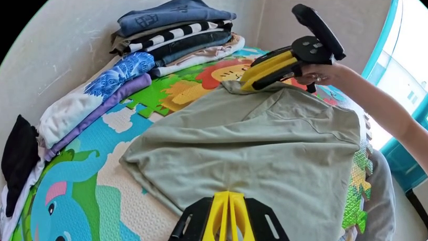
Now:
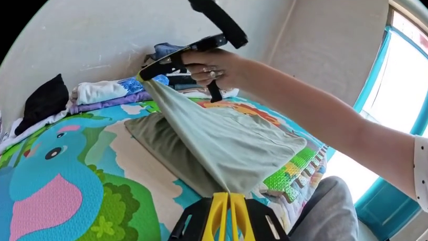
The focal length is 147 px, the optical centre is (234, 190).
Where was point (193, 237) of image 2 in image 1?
on the gripper
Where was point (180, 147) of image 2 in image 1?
hidden
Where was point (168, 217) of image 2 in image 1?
out of view
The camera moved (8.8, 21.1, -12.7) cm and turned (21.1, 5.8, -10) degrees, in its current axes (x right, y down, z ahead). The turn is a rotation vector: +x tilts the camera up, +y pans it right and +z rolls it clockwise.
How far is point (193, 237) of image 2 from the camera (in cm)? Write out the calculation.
Match in image 1: it moves with the camera, so can't triangulate
Depth by eye ≈ 8.0 cm
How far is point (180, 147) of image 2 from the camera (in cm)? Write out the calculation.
Match in image 1: hidden, so can't triangulate
Depth by eye ≈ 34.4 cm
